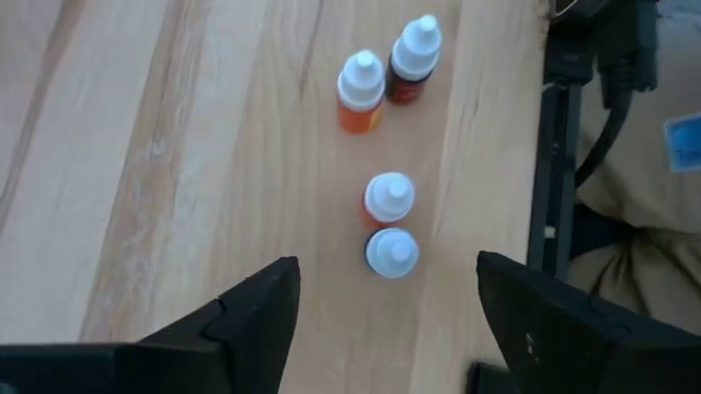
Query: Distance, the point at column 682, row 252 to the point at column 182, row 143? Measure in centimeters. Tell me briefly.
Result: About 55.6 centimeters, straight-line.
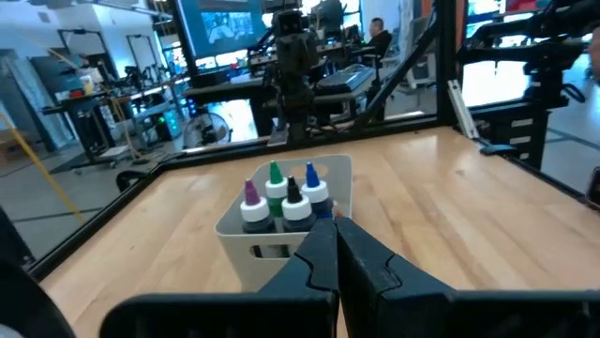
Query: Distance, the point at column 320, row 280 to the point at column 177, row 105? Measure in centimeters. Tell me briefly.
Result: About 488.7 centimeters, straight-line.
